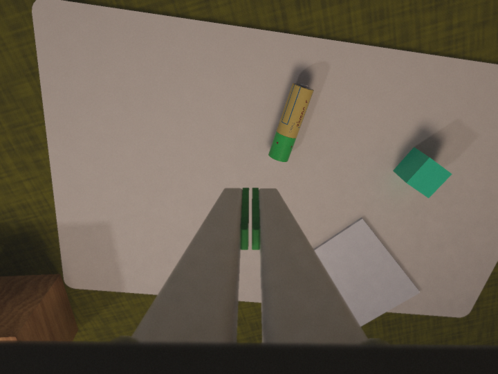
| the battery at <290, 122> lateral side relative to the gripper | Right. |
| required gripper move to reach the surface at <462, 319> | Right 0.20 m, then down 0.19 m, then forward 0.13 m. |
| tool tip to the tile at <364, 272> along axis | 0.12 m. |
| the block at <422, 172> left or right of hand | Right. |
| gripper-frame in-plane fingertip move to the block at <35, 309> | Left 0.16 m, then down 0.13 m. |
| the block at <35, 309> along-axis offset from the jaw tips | 0.07 m. |
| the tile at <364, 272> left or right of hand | Right. |
